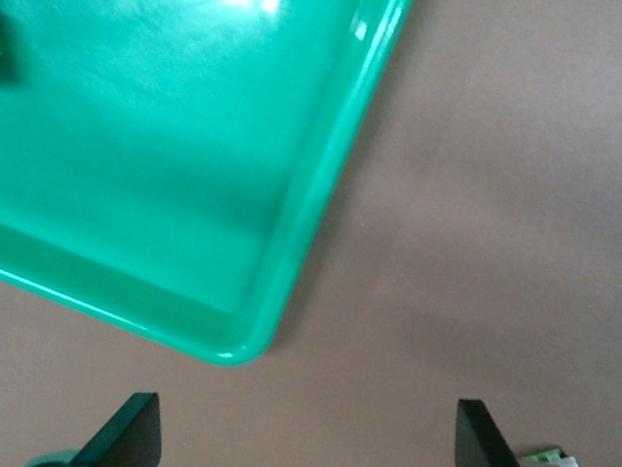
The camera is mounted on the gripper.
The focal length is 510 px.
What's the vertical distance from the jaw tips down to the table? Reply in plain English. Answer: The fingertips are 5.3 inches off the table.
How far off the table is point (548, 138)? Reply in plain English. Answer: Point (548, 138) is 0.0 inches above the table.
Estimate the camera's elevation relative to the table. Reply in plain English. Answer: The camera is 10.4 inches above the table.
